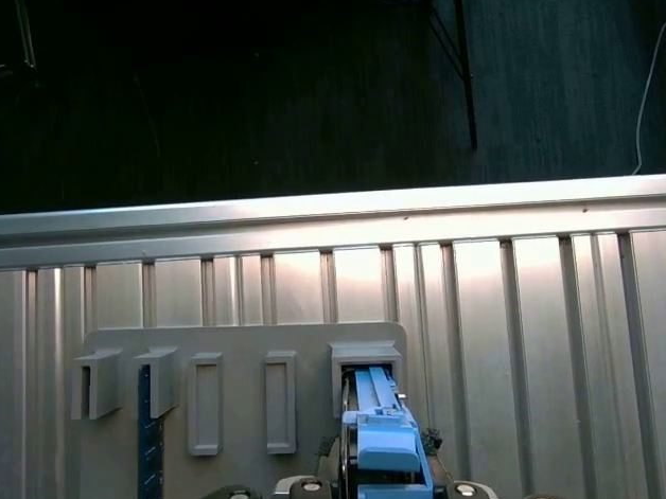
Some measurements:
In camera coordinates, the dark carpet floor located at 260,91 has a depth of 1.12 m.
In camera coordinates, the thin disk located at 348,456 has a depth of 0.10 m.
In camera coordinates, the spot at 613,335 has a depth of 0.27 m.
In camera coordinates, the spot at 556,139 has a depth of 1.10 m.
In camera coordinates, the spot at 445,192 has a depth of 0.28 m.
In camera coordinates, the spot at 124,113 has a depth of 1.12 m.
